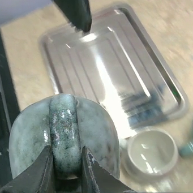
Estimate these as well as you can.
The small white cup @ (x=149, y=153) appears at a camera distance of 440 millimeters.
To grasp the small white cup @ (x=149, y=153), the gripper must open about 94 millimeters.
